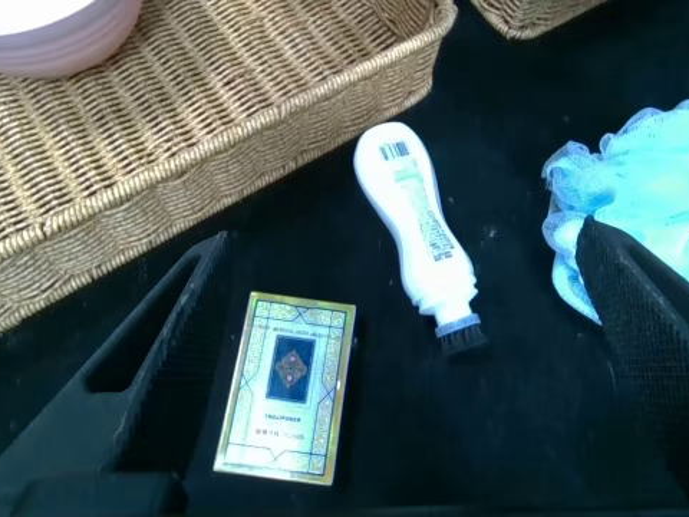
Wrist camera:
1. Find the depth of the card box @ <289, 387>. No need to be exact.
0.25 m.
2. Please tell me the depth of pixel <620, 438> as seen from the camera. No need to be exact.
0.26 m.
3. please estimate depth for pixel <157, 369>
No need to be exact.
0.08 m.
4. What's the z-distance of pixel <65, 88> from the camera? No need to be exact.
0.32 m.
